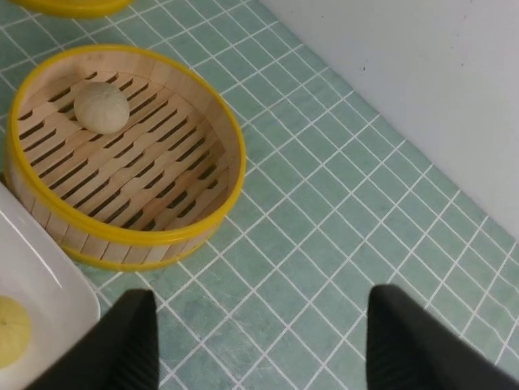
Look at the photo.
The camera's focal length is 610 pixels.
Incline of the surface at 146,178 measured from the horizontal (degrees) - 1 degree
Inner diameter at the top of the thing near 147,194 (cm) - 22 centimetres
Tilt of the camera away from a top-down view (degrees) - 42 degrees
